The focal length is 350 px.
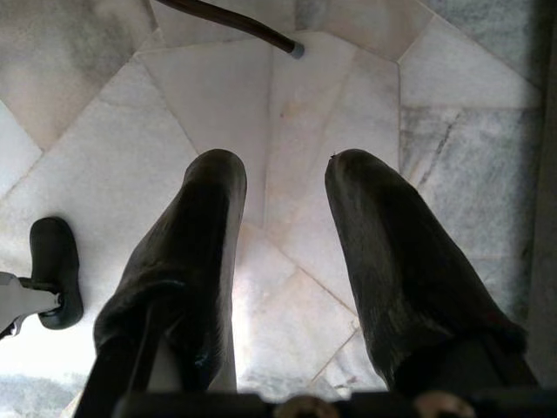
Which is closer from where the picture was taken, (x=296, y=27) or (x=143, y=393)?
(x=143, y=393)

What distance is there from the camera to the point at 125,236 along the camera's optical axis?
25.06 inches

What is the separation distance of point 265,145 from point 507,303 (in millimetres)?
586

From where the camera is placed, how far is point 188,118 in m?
0.64

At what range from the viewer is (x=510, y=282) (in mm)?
710

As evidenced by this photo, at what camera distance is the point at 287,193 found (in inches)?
25.92

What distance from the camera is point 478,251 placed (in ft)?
2.30

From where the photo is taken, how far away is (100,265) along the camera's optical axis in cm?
63.5

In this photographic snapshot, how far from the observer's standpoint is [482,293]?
3.28 inches

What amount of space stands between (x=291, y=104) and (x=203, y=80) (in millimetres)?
166

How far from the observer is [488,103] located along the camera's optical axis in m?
0.68

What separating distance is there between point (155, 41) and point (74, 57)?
0.481 feet

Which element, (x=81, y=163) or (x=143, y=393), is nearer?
(x=143, y=393)

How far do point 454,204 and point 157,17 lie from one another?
2.169ft

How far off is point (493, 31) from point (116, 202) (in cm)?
78.7

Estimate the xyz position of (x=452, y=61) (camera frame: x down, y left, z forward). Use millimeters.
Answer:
(-273, -337, 676)

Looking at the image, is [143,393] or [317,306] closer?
[143,393]

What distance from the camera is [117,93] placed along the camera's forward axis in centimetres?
63.1

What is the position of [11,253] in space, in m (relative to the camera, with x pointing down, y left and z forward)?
(0.091, 0.477, 0.625)

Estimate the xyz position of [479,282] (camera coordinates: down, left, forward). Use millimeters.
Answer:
(19, -49, 85)

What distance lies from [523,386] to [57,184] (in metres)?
0.72
